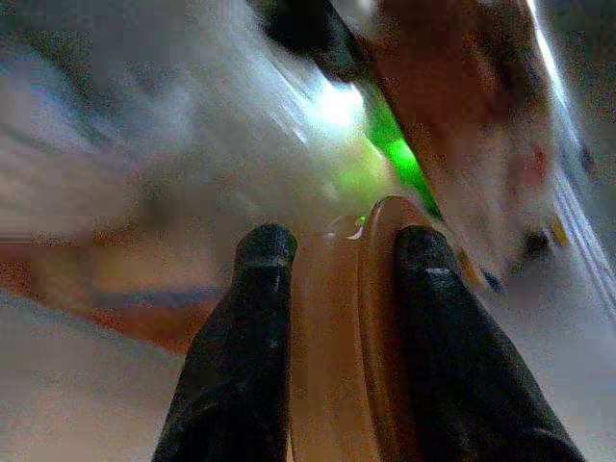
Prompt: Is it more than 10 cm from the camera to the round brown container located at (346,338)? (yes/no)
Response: No

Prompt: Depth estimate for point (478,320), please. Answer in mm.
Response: 64 mm

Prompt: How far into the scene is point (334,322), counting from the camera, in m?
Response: 0.077 m

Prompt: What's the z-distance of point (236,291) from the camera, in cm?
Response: 7.4 cm

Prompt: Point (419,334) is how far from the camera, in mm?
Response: 66 mm

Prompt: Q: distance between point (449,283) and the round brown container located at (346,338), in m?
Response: 0.022 m

